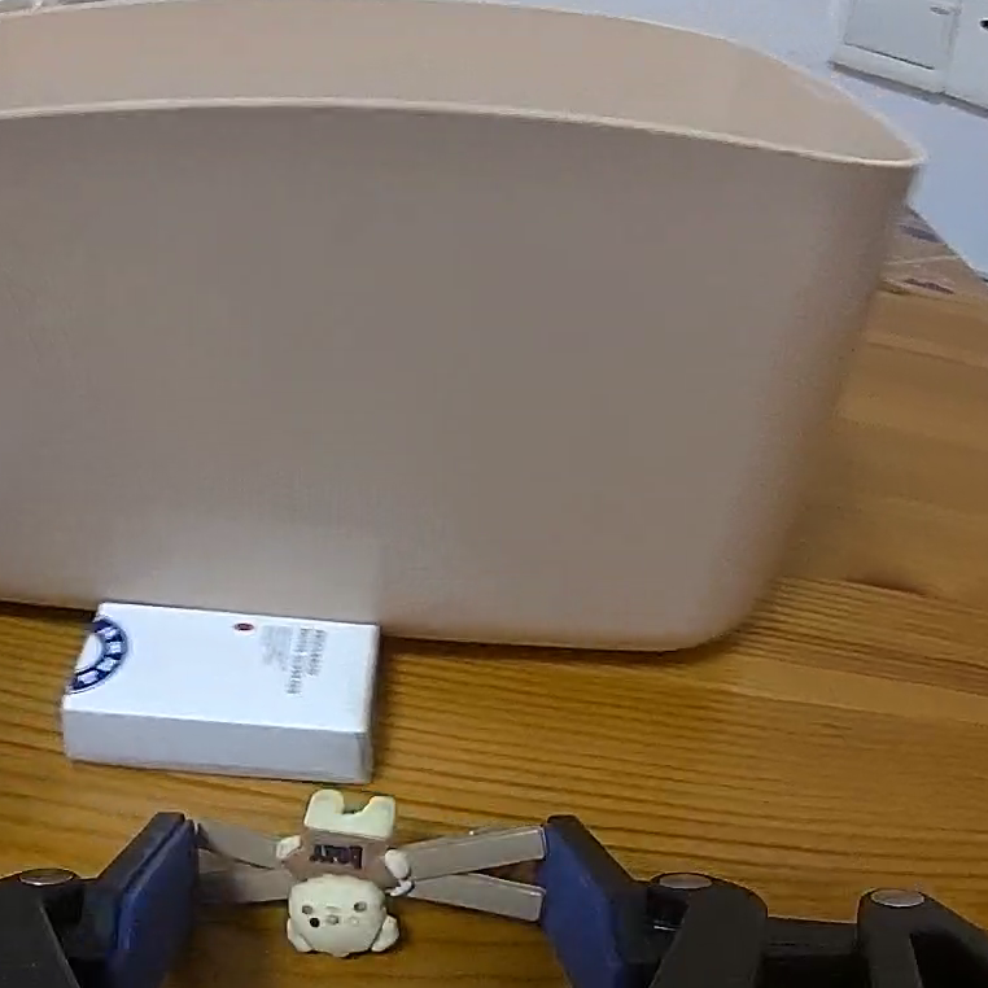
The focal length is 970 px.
comparing the beige plastic basket at pixel [464, 322] and the white box at pixel [169, 685], the one that's actually smaller is the white box.
direction to move the beige plastic basket at pixel [464, 322] to reach the white box at pixel [169, 685], left or right: left
the on-screen vertical direction for getting the white box at pixel [169, 685] to the beige plastic basket at pixel [464, 322] is up
